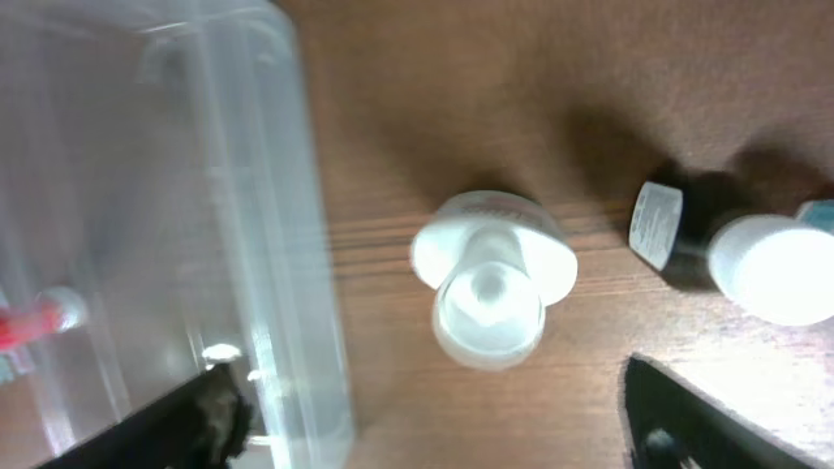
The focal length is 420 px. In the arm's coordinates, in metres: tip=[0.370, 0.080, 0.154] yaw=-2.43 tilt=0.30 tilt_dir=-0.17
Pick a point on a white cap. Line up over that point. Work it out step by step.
White cap: at (772, 253)
Going straight down, the gripper lands at: (436, 324)
Offset right in the picture ≈ 0.096 m
Offset up in the picture ≈ 0.024 m
Picture right, in the arm's axes = (cos(yaw), sin(yaw)) = (cos(-2.43), sin(-2.43)) = (-0.757, -0.653)
Picture up, in the arm's axes = (-sin(yaw), cos(yaw)) = (0.653, -0.757)
Move = offset right × picture right + offset up × picture up = 0.096 × (-0.757, -0.653) + 0.024 × (0.653, -0.757) = (-0.057, -0.081) m
Goal = tip + move = (0.370, 0.080) + (-0.057, -0.081) = (0.313, -0.001) m
Distance to move = √((-0.057)² + (-0.081)²) = 0.099 m
Lined up before moving (within 0.02 m)? 0.099 ≥ 0.02, so no
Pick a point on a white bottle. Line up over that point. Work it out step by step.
White bottle: at (493, 258)
Going straight down, the gripper lands at: (436, 324)
Offset right in the picture ≈ 0.016 m
Offset up in the picture ≈ 0.020 m
Picture right, in the arm's axes = (cos(yaw), sin(yaw)) = (cos(-2.43), sin(-2.43)) = (-0.757, -0.653)
Picture up, in the arm's axes = (-sin(yaw), cos(yaw)) = (0.653, -0.757)
Move = offset right × picture right + offset up × picture up = 0.016 × (-0.757, -0.653) + 0.020 × (0.653, -0.757) = (0.001, -0.026) m
Goal = tip + move = (0.370, 0.080) + (0.001, -0.026) = (0.371, 0.054) m
Distance to move = √(0.001² + (-0.026)²) = 0.026 m
Lined up before moving (within 0.02 m)? 0.026 ≥ 0.02, so no
